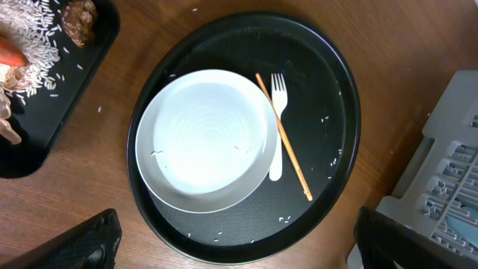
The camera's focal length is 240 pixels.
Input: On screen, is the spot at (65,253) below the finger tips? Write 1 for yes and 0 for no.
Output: 1
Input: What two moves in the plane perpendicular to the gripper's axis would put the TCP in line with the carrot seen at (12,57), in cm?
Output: Left 20.7 centimeters / up 4.0 centimeters
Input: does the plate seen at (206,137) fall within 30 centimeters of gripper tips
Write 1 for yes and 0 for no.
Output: 1
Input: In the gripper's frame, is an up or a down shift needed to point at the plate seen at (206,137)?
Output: Down
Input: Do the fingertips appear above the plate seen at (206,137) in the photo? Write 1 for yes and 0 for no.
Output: 0
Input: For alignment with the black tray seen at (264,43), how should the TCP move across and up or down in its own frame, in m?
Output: Right 0.033 meters / up 0.039 meters
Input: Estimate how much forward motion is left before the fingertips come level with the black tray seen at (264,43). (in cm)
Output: 27.6 centimeters
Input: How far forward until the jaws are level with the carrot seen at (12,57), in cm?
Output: 15.6 centimeters
